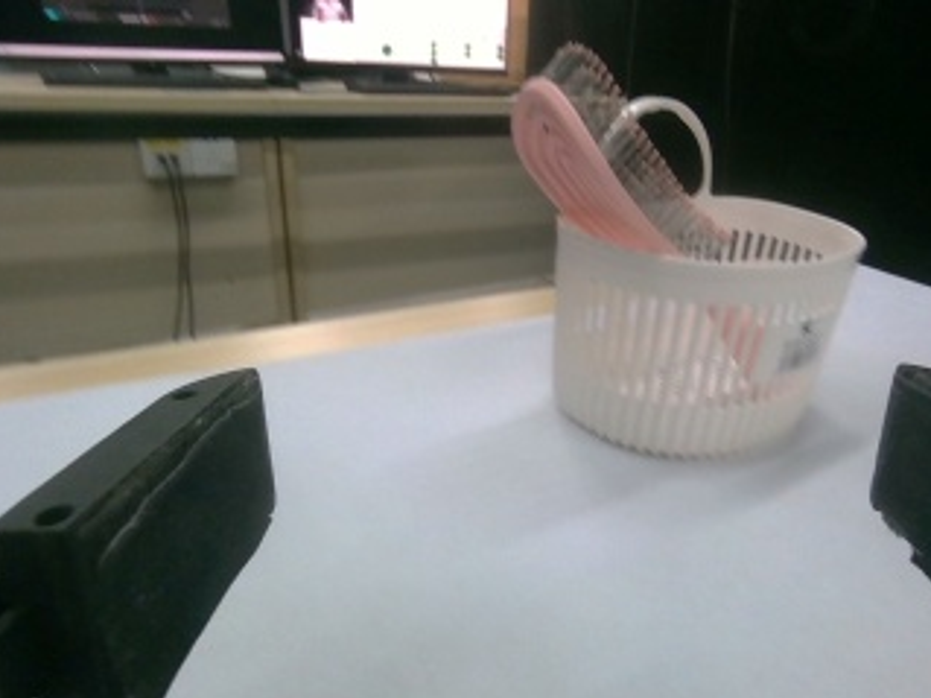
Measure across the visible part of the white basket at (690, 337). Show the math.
Real size ~ 12.8 cm
Opposite edges: (555, 322), (830, 331)
Size in pixels = sqrt((830 - 555)**2 + (331 - 322)**2) = 275 px
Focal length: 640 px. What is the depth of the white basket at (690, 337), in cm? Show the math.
Depth = focal length * real size / size in pixels = 640 * 12.8 / 275 = 29.8 cm
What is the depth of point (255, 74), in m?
1.525
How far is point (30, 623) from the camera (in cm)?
5.5
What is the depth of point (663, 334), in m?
0.274
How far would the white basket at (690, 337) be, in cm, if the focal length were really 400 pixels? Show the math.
Depth = focal length * real size / size in pixels = 400 * 12.8 / 275 = 18.6 cm
